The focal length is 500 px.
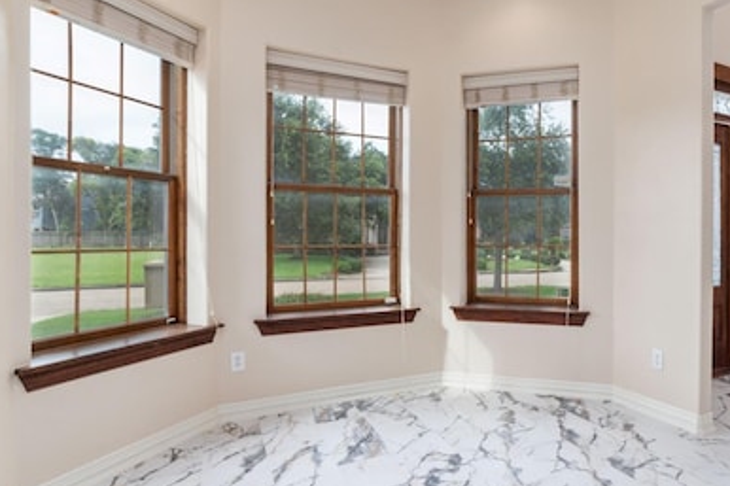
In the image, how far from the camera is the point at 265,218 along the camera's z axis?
128 inches

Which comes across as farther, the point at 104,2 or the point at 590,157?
the point at 590,157

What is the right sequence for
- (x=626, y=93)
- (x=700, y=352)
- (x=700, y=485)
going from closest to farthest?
(x=700, y=485) < (x=700, y=352) < (x=626, y=93)

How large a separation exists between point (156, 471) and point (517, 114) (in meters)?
2.99

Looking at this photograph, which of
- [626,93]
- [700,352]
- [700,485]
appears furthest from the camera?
[626,93]

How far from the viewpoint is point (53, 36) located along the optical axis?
2493mm

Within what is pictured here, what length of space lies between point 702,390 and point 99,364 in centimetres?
306

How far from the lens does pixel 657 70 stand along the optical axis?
2752 millimetres

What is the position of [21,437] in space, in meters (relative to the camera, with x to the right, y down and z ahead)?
(-1.30, 0.76, 2.26)

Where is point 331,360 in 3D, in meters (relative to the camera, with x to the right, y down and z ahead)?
(-0.18, 0.77, 3.39)

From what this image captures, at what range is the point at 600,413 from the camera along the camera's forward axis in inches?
113

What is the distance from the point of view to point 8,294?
2192 mm

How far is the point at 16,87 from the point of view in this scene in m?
2.21

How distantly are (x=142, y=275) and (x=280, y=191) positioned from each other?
906 mm

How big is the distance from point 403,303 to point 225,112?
5.50 feet

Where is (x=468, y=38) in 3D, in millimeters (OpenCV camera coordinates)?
(758, -1459, 3464)

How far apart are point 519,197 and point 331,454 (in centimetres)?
206

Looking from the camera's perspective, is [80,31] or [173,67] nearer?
[80,31]

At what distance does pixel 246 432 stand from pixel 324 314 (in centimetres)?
81

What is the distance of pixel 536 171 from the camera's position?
11.1 feet

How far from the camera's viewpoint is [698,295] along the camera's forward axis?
8.21 feet

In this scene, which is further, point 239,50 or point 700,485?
point 239,50

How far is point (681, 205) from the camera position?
8.53 feet
